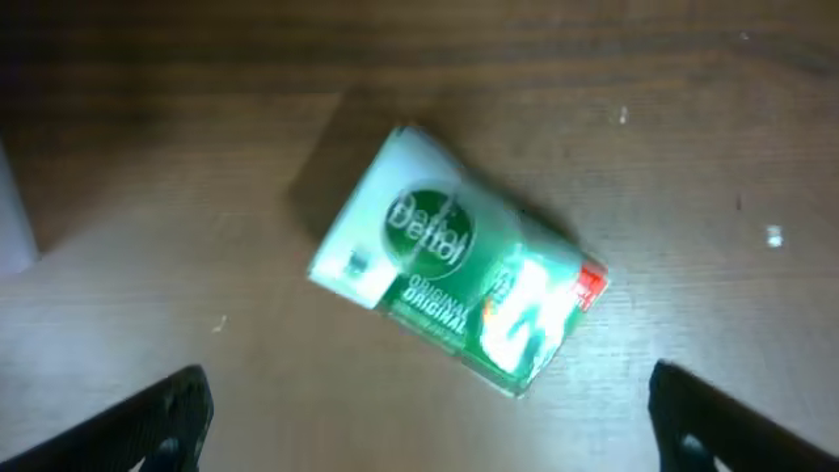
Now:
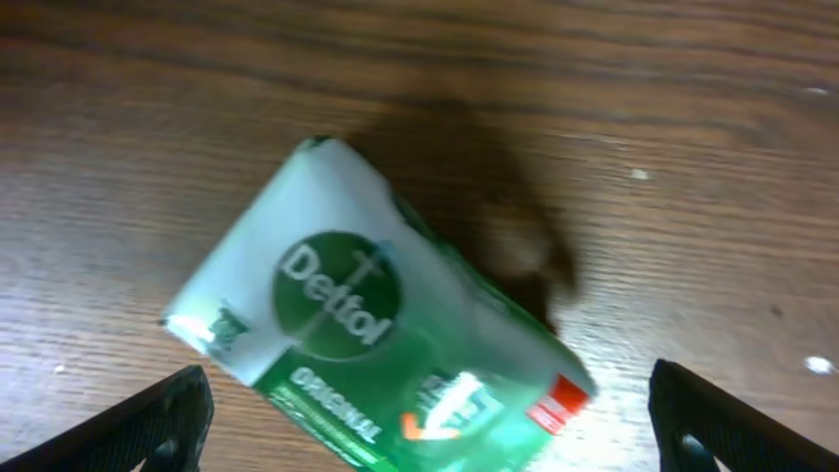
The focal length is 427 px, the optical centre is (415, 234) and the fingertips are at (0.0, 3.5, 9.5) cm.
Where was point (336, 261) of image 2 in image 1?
[423, 210]
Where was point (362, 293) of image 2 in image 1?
[444, 229]
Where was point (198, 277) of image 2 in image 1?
[329, 236]
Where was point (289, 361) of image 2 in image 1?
[399, 285]
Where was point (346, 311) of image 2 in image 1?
[434, 244]
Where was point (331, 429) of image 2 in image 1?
[432, 329]
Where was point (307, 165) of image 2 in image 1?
[397, 147]
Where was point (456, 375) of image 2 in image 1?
[514, 277]
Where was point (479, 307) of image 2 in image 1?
[523, 227]
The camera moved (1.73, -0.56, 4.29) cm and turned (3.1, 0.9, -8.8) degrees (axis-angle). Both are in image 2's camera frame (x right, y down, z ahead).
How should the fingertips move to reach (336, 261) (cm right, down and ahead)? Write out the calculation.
In image 1: (423, 210)
Lens distortion: small
With the camera's turn undone = (423, 210) rotated by (-3.1, -0.9, 8.8) degrees = (418, 234)
Shift in x = 418 − 336 = 82 px
Pixels from centre = 418 − 415 = 3 px
Depth = (focal length × move right − pixels from centre × move ahead) / shift = (427 × 1.73 − 3 × 4.29) / 82 = (738.71 − 12.87) / 82 = 725.84 / 82 = 8.9 cm
Right of the camera = (x − centre x) × depth / focal length = (336 − 415) × 8.9 / 427 = -1.6 cm
Down from the camera = (y − centre y) × depth / focal length = (261 − 234) × 8.9 / 427 = 0.6 cm
From the fingertips = (right, down, depth) − fingertips = (-1.6, 0.6, 8.9) − (0.0, 3.5, 9.5) = (-1.6, -2.9, -0.6) cm
Is that point where the fingertips would close? no
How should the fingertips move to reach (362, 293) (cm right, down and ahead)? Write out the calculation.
In image 1: (444, 229)
Lens distortion: small
With the camera's turn undone = (444, 229) rotated by (-3.1, -0.9, 8.8) degrees = (436, 256)
Shift in x = 436 − 362 = 74 px
Pixels from centre = 436 − 415 = 21 px
Depth = (focal length × move right − pixels from centre × move ahead) / shift = (427 × 1.73 − 21 × 4.29) / 74 = (738.71 − 90.09) / 74 = 648.62 / 74 = 8.8 cm
Right of the camera = (x − centre x) × depth / focal length = (362 − 415) × 8.8 / 427 = -1.1 cm
Down from the camera = (y − centre y) × depth / focal length = (293 − 234) × 8.8 / 427 = 1.2 cm
From the fingertips = (right, down, depth) − fingertips = (-1.1, 1.2, 8.8) − (0.0, 3.5, 9.5) = (-1.1, -2.3, -0.7) cm
Is that point where the fingertips would close? no
